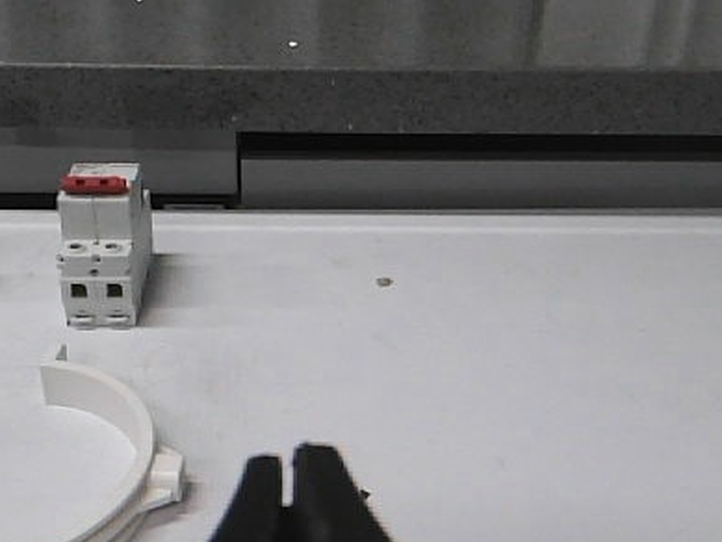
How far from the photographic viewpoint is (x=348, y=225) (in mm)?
567

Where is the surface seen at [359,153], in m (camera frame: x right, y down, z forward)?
(-0.001, -0.074, 0.575)

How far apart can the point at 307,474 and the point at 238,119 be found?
1.457 ft

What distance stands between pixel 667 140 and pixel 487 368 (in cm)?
22.9

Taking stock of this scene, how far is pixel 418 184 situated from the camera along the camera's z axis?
584mm

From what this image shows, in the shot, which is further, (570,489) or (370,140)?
(370,140)

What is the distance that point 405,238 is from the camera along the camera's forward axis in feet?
1.822

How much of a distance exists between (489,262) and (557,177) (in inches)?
3.58

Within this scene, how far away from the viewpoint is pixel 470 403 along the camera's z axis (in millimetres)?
417

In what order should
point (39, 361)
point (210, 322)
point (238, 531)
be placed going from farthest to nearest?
point (210, 322)
point (39, 361)
point (238, 531)

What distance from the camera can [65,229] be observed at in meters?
0.444

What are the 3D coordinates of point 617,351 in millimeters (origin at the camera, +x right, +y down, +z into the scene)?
(124, 39, 460)

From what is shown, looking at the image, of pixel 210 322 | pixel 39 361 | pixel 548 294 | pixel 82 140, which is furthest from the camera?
pixel 82 140

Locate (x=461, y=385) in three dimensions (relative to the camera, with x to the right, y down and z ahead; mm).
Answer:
(46, 53, 429)

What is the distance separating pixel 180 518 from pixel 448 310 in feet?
0.637

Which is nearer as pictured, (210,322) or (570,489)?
(570,489)

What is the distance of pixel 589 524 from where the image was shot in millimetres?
356

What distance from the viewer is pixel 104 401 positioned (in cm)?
39.1

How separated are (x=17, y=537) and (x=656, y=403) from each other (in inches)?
10.96

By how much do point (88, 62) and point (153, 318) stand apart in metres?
0.161

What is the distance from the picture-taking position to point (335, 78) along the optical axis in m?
0.522

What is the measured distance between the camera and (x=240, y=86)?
0.521 metres

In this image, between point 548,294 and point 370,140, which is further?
point 370,140
